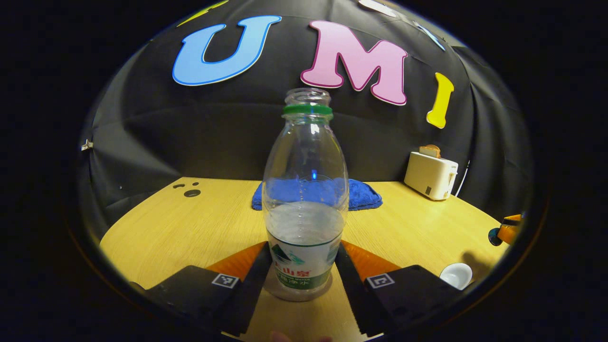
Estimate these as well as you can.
How far into the scene is the spot at (373, 131), counting from the camera? Use a full sentence.
By my estimate, the spot at (373, 131) is 16.9 inches from the camera.

Could you tell me how far apart the spot at (299, 278) and the spot at (373, 131) really are? Use a full sentence.
From the spot at (299, 278) to the spot at (373, 131) it is 18.3 inches.

the depth at the spot at (323, 222)? Use a full sentence.
The depth of the spot at (323, 222) is 3.5 inches.

which one closer to camera, the spot at (219, 120) or the spot at (299, 278)? Use a full sentence.
Of the two, the spot at (219, 120) and the spot at (299, 278), the one nearest the camera is the spot at (299, 278).

Does the spot at (268, 74) appear closer to the camera than the spot at (424, 119) in this picture? True or false?
True

